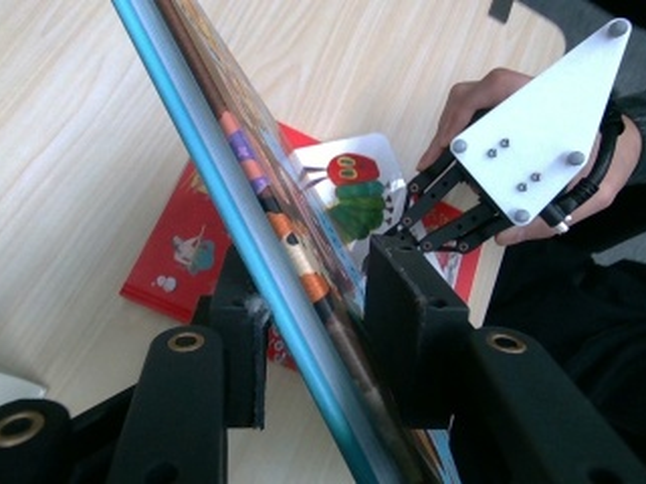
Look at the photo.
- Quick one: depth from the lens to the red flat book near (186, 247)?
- 12.0 inches
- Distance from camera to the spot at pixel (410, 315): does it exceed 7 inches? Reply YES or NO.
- NO
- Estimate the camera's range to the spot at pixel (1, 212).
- 11.1 inches
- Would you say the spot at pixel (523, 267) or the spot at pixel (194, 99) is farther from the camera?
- The spot at pixel (523, 267)
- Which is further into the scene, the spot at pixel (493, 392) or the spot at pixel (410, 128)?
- The spot at pixel (410, 128)
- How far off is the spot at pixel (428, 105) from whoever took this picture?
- 16.3 inches
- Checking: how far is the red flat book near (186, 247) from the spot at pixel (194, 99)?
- 9.4 inches
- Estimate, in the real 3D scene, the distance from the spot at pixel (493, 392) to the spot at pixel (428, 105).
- 15.2 inches
